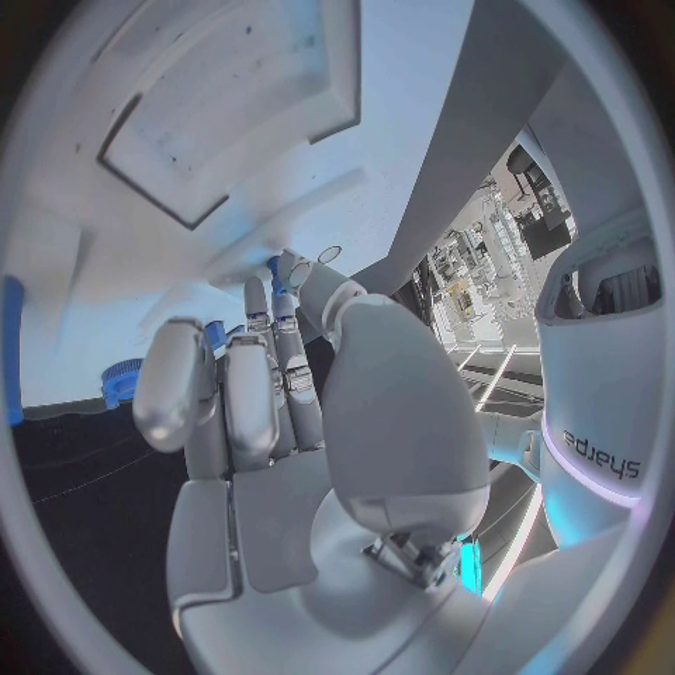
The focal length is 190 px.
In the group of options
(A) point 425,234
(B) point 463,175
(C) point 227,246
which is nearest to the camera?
(C) point 227,246

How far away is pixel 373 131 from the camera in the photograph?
71mm

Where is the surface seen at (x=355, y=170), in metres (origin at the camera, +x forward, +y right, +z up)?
(0.090, 0.013, 0.074)

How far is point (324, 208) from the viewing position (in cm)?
10.6

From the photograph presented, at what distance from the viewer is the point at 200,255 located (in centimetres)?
8.5

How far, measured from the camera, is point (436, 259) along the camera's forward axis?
254.5cm

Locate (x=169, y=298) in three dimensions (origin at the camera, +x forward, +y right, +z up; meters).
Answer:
(0.096, -0.104, 0.019)

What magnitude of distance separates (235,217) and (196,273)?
41 mm

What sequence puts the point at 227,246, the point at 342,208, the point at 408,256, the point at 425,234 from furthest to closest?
1. the point at 408,256
2. the point at 425,234
3. the point at 342,208
4. the point at 227,246

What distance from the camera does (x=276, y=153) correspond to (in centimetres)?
5.0

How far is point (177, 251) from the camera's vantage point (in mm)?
73

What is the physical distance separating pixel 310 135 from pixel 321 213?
6.1 centimetres

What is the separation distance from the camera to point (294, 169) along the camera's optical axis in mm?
71

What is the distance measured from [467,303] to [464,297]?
0.092 metres

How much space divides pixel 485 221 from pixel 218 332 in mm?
2959

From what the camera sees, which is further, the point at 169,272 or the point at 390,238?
the point at 390,238

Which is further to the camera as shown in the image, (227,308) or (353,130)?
(227,308)

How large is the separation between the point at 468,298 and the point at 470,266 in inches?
16.92

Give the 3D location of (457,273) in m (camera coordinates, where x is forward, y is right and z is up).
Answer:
(2.486, 1.955, 0.774)

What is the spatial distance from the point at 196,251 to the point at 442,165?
0.182 meters

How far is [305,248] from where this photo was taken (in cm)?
13.4

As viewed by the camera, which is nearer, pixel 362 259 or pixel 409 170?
pixel 409 170

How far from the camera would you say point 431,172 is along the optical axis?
0.119 meters
